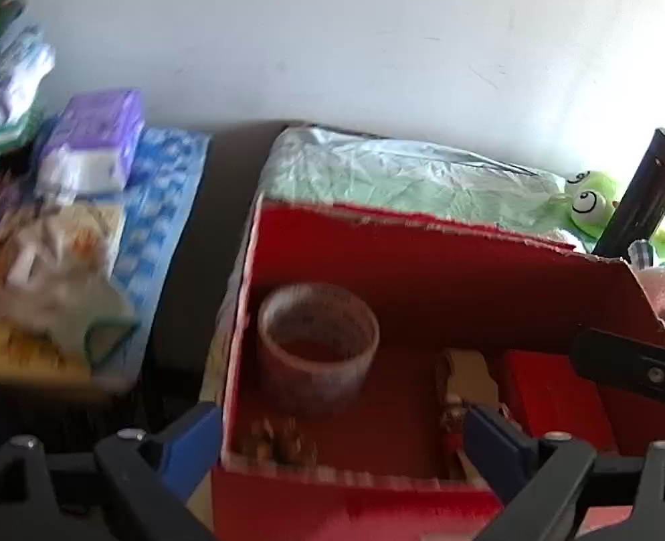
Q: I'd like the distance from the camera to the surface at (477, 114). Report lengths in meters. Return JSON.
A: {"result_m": 0.709}
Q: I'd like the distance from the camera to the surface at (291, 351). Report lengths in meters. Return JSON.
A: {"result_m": 0.390}
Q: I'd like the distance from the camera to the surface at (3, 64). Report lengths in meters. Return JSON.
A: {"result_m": 0.444}
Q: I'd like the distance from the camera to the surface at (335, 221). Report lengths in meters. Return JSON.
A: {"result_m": 0.330}
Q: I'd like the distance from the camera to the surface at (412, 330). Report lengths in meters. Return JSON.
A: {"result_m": 0.401}
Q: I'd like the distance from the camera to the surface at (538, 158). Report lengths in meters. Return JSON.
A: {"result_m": 0.751}
